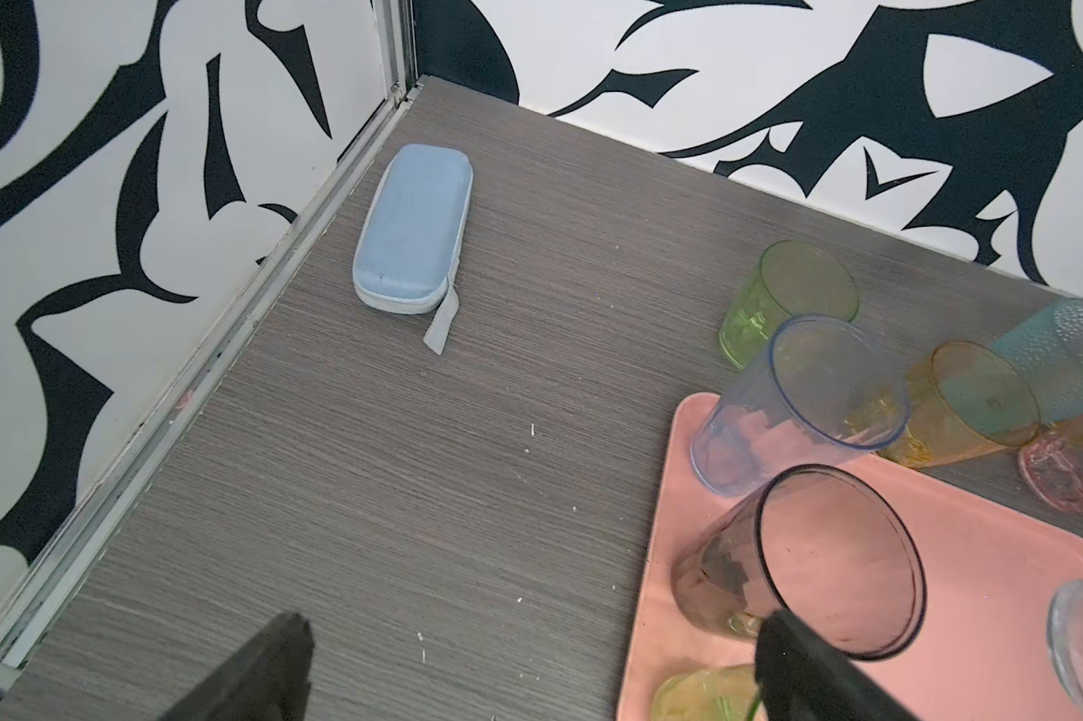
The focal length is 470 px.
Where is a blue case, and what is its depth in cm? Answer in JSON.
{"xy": [409, 249], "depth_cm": 40.0}
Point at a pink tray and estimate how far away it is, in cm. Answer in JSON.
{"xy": [975, 678], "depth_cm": 34.1}
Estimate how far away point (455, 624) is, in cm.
31.5
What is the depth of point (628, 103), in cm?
56.7
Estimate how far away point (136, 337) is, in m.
0.369
